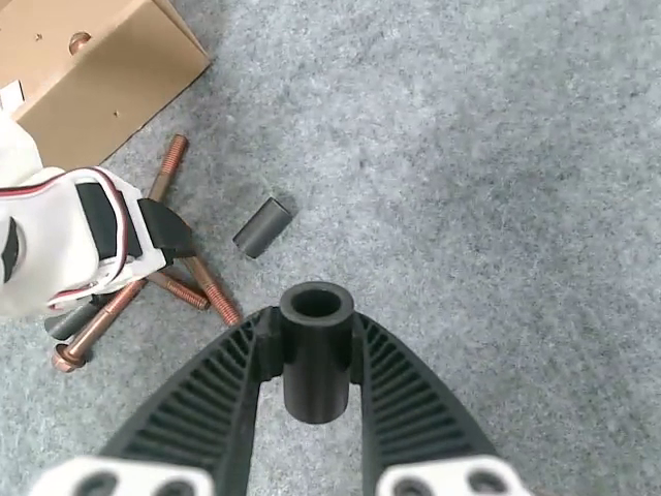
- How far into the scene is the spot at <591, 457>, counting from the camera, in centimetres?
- about 21.9 cm
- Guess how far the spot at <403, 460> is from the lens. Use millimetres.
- about 80 mm
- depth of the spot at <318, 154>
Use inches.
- about 11.2 in
